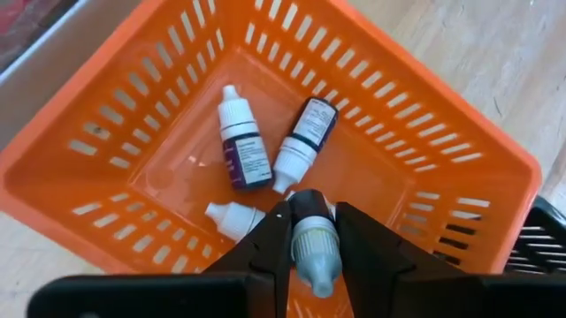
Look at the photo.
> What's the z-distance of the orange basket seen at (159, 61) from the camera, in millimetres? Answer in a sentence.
The distance from the camera to the orange basket seen at (159, 61) is 104 mm.
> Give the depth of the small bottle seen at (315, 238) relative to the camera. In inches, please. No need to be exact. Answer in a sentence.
The depth of the small bottle seen at (315, 238) is 4 in.
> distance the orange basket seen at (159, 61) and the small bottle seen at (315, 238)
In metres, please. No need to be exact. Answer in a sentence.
The straight-line distance between the orange basket seen at (159, 61) and the small bottle seen at (315, 238) is 0.08 m.
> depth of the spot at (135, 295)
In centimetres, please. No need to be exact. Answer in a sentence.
From the viewpoint of this photo, the spot at (135, 295) is 4 cm away.
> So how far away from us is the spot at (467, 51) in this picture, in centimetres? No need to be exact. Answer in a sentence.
The z-distance from the camera to the spot at (467, 51) is 18 cm.
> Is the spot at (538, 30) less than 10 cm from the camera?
No
